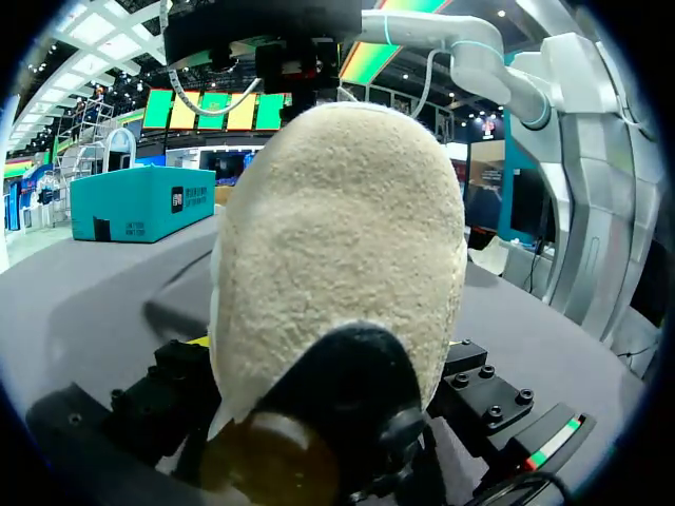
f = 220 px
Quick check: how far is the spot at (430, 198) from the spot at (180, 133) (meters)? approx. 5.518 m
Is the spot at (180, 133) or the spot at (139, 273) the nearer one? the spot at (139, 273)
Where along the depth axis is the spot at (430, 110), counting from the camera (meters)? approx. 2.168 m
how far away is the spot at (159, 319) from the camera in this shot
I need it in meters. approx. 0.136 m
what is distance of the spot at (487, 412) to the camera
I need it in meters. approx. 0.037 m
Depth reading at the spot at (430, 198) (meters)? approx. 0.054 m
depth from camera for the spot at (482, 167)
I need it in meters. approx. 2.905 m
